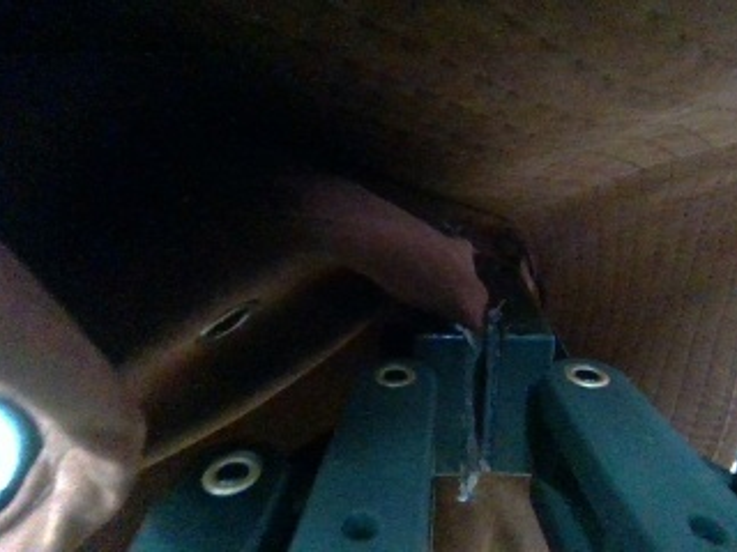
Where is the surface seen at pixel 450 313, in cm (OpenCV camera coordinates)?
(1.5, 0.7, 9.0)

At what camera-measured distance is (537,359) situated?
83 millimetres

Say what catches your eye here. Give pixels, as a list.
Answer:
- brown material (662,173)

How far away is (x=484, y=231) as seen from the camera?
5.03 inches

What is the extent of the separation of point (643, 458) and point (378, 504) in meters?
0.033

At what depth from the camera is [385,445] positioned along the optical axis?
0.206ft

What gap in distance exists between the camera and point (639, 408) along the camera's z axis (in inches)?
2.63

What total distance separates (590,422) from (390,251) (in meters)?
0.044

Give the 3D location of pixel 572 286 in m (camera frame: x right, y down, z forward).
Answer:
(0.057, 0.003, 0.136)

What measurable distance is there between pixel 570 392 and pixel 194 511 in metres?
0.052

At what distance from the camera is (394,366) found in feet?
0.257

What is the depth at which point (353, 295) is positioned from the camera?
0.349ft

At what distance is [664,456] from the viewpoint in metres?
0.058

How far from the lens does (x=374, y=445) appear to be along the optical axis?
6.3 cm
